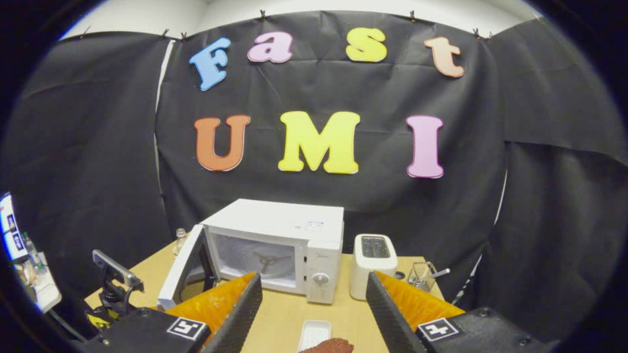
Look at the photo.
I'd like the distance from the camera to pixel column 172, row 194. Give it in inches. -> 41.4
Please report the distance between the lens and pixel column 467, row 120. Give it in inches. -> 29.3
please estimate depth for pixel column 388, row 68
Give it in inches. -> 32.9
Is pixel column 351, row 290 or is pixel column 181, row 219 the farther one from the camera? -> pixel column 181, row 219
